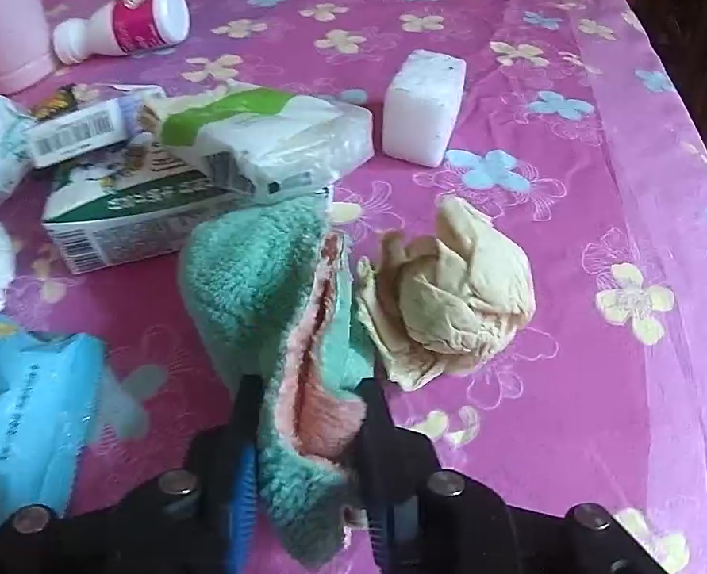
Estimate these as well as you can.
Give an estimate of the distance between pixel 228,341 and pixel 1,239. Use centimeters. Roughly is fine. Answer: 15 centimeters
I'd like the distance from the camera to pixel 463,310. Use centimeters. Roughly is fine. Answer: 13 centimeters
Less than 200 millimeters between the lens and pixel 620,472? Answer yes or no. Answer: yes
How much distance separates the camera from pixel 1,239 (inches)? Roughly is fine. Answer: 7 inches
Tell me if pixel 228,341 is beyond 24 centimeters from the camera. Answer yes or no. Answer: no
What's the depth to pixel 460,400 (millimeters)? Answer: 161 millimeters
